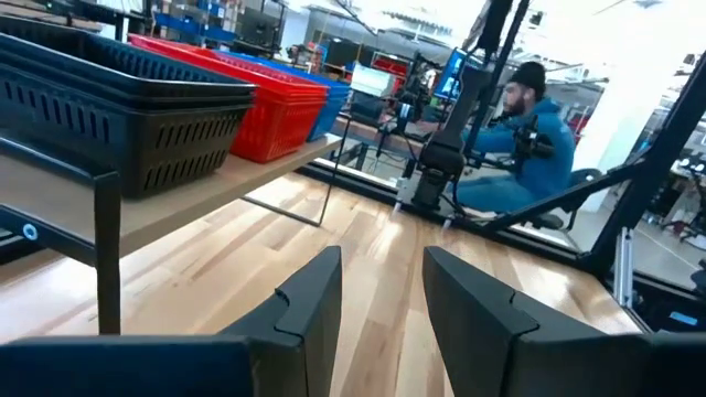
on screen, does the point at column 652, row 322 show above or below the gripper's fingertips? below
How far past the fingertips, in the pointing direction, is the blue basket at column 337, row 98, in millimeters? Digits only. 348
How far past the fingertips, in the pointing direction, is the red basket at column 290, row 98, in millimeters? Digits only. 216
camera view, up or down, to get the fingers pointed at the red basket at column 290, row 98 up
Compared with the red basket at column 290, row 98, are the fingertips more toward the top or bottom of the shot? bottom
